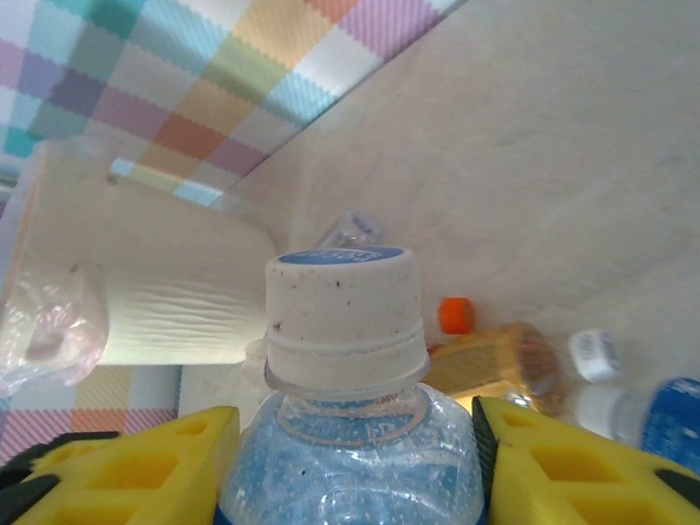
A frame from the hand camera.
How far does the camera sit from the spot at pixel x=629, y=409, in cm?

24.0

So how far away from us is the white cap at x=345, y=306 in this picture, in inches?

2.8

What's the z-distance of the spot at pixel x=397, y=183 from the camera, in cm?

47.2

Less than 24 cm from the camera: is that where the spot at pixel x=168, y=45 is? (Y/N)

N

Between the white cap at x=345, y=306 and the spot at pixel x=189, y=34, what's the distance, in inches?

21.2

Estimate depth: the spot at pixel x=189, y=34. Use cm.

49.7

